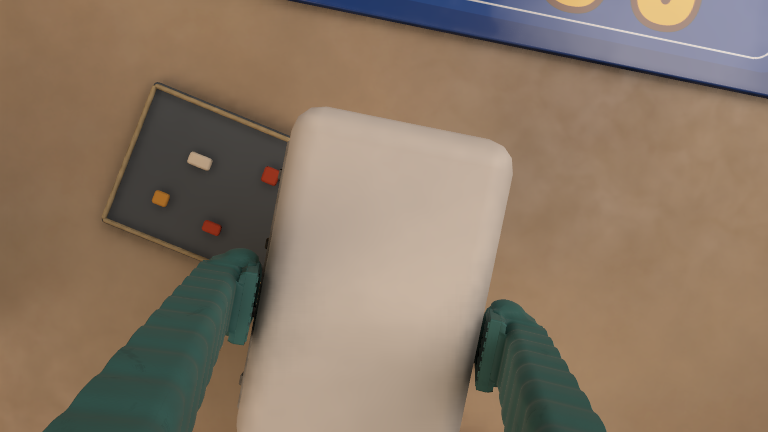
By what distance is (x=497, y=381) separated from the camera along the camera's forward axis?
0.848 ft

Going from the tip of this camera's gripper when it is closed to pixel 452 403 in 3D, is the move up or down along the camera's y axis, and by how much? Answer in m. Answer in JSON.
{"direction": "down", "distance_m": 0.039}

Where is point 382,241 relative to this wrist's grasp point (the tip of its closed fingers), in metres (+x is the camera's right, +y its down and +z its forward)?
(0.008, -0.045, -0.038)

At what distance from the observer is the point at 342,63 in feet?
1.458

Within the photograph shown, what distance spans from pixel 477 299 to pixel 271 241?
0.110m

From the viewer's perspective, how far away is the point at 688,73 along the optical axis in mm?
441

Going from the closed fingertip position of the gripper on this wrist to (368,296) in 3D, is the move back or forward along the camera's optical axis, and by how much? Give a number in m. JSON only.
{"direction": "back", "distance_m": 0.037}

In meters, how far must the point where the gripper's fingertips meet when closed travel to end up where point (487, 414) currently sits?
0.226

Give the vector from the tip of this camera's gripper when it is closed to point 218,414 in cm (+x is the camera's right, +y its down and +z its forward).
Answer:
(-13.8, 11.8, 15.9)

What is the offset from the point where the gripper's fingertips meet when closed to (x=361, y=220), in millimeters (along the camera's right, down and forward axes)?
(-3, -56, -38)

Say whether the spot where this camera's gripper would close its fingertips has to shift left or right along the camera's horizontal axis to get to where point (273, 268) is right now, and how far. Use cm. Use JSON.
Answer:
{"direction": "left", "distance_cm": 4.8}

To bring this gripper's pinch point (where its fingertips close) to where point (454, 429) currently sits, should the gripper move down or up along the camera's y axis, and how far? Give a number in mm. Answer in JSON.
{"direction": "down", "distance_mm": 54}

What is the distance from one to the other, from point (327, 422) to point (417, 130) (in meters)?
0.156

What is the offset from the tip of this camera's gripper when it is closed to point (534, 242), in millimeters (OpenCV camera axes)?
(141, -34, 156)

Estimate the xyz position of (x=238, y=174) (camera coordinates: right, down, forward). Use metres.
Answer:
(-0.124, -0.035, 0.440)

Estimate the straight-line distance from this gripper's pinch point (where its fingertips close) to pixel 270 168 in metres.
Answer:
0.190

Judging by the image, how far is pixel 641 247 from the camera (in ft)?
1.493

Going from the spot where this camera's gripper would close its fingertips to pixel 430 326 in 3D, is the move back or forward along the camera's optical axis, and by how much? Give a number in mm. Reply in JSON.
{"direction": "back", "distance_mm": 36}

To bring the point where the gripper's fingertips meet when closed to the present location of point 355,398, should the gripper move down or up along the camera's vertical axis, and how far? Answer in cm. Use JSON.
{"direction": "down", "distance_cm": 3.5}
